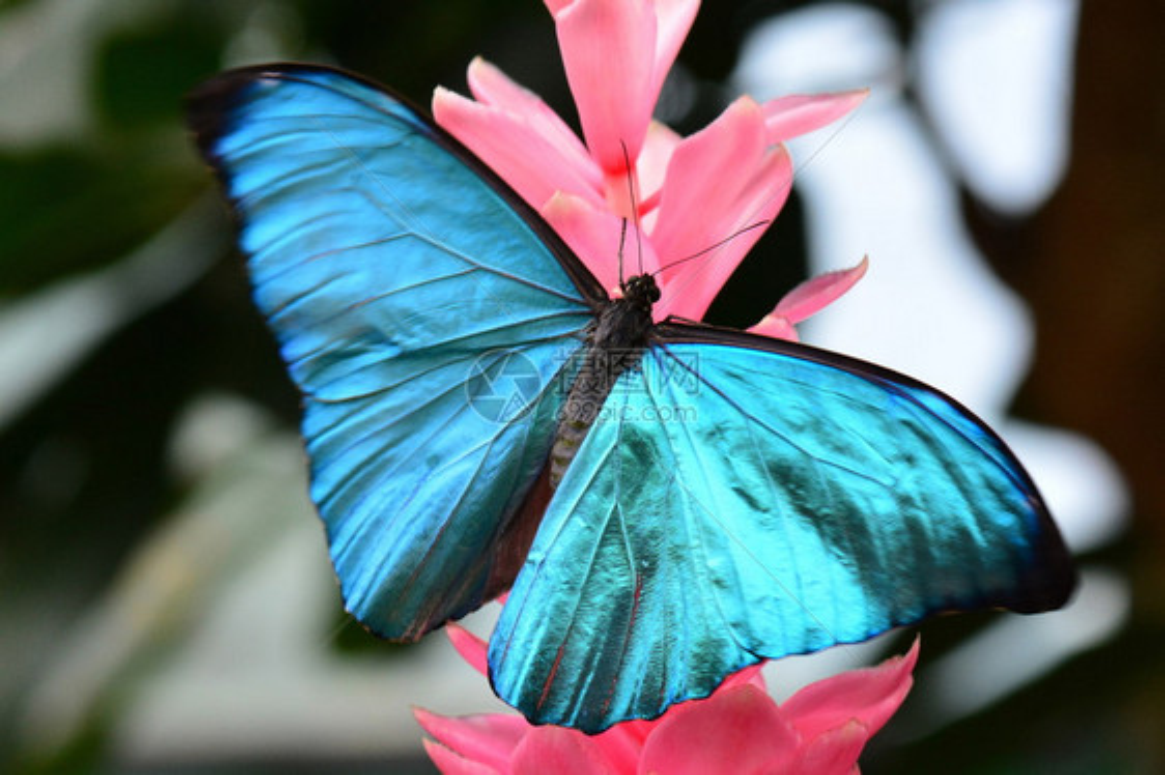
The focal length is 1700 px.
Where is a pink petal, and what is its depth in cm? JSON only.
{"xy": [716, 206], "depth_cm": 20.3}
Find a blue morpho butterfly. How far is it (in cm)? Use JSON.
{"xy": [587, 432], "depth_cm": 20.6}
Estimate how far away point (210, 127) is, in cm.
19.1
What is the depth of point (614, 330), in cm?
20.4
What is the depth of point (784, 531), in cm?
19.2
